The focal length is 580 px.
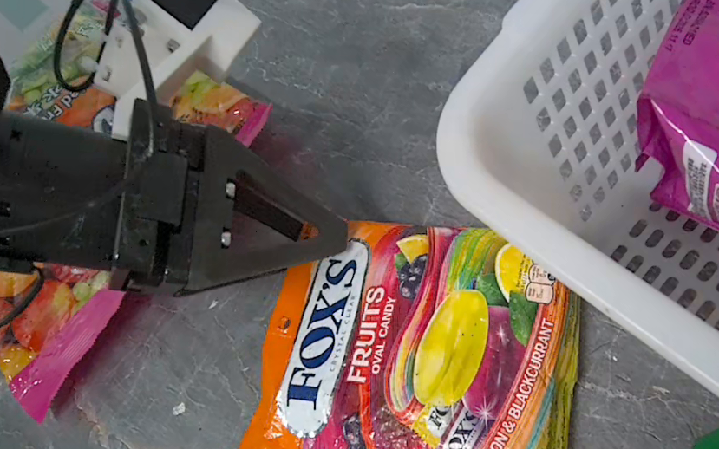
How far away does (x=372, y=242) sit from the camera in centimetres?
31.8

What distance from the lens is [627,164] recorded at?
275 mm

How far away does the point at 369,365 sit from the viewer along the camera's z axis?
0.280 meters

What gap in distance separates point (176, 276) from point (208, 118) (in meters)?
0.177

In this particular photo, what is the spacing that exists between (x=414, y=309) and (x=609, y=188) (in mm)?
110

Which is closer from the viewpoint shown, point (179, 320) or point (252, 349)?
point (252, 349)

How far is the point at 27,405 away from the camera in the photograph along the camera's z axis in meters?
0.380

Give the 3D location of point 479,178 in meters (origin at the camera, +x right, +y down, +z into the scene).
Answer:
(0.042, -0.015, 0.198)

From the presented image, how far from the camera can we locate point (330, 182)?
0.383 metres

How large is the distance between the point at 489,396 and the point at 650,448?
0.073 meters

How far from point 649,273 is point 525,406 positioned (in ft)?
0.297

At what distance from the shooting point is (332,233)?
316 millimetres

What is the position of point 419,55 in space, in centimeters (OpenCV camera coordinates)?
(4.4, -10.3, 40.6)

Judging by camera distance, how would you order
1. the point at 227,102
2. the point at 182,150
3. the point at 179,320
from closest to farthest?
1. the point at 182,150
2. the point at 179,320
3. the point at 227,102

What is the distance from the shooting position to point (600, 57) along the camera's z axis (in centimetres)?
24.2

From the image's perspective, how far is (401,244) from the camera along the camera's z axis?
307mm

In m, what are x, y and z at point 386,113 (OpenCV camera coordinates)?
(0.021, -0.064, 0.391)

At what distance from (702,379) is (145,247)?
21.9cm

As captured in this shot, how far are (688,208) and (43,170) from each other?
10.77 inches

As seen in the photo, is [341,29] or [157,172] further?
[341,29]

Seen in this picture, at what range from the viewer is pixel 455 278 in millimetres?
279

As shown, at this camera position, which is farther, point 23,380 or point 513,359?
point 23,380

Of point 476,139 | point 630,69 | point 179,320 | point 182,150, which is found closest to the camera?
point 476,139
